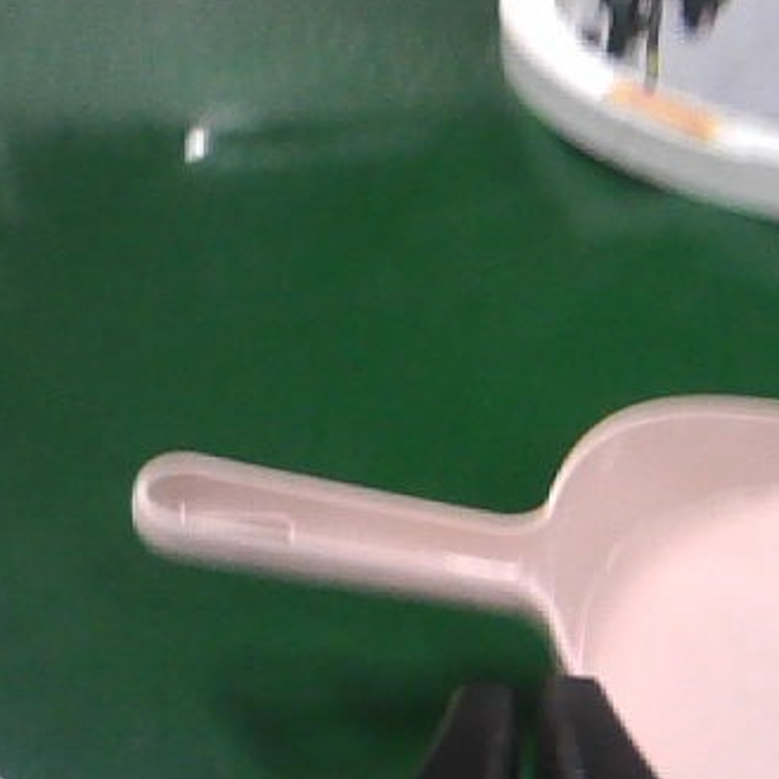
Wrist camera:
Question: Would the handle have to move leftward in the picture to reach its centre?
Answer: no

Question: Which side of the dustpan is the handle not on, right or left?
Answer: right

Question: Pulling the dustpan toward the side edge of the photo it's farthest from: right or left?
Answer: left

